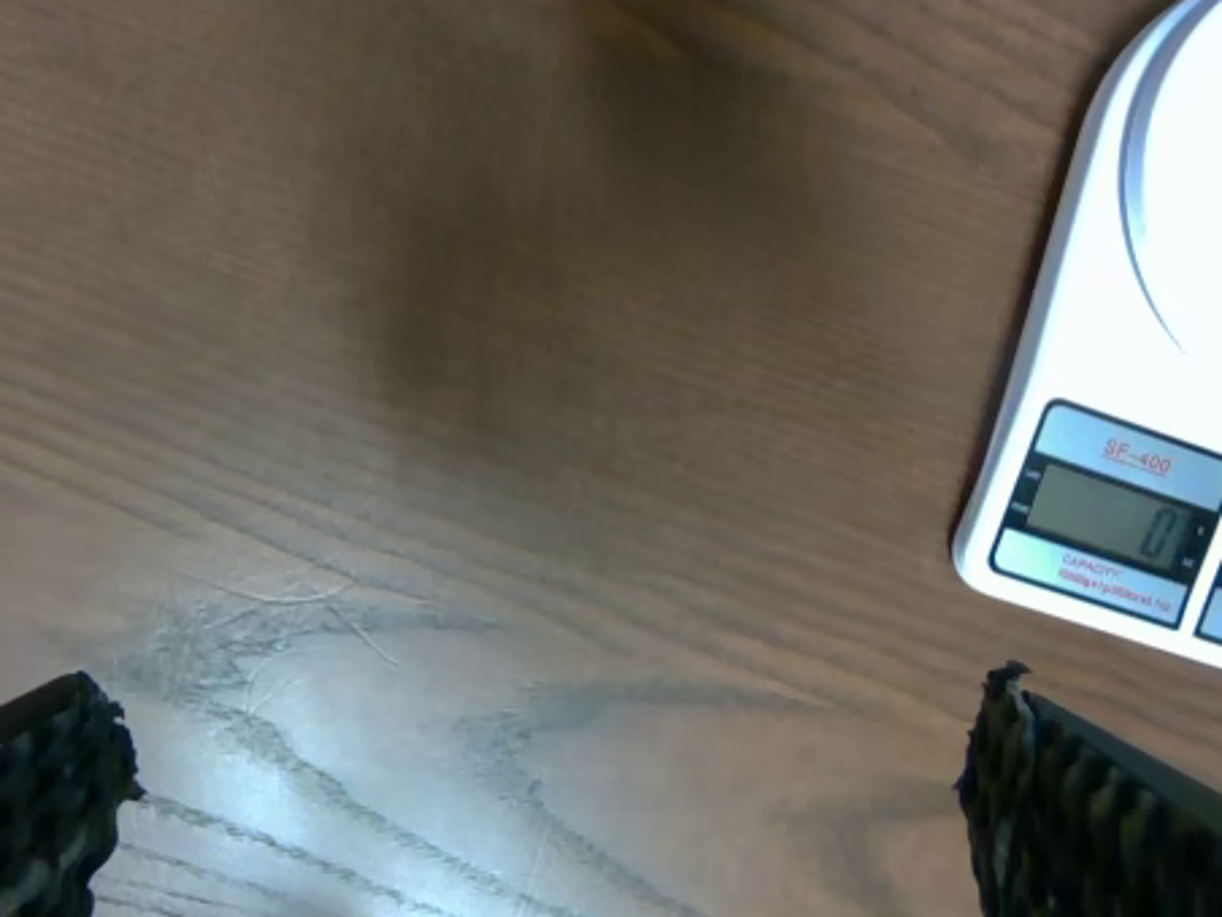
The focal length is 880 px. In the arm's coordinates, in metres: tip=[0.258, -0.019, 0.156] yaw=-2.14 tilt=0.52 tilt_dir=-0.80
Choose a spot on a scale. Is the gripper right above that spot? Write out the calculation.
Scale: at (1185, 515)
Spot straight below the gripper: (474, 571)
Gap right in the image: about 0.213 m
Gap up in the image: about 0.018 m
Image right, in the arm's axes = (cos(yaw), sin(yaw)) = (cos(-2.14), sin(-2.14)) = (-0.539, -0.842)
Image up, in the arm's axes = (-sin(yaw), cos(yaw)) = (0.842, -0.539)
Move = gap right * image right + gap up * image up = 0.213 * (-0.539, -0.842) + 0.018 * (0.842, -0.539) = (-0.100, -0.189) m
Goal = tip + move = (0.258, -0.019) + (-0.100, -0.189) = (0.158, -0.208) m
Distance to move = sqrt((-0.100)^2 + (-0.189)^2) = 0.214 m
Lined up (within 0.02 m)? 0.214 >= 0.02, so no
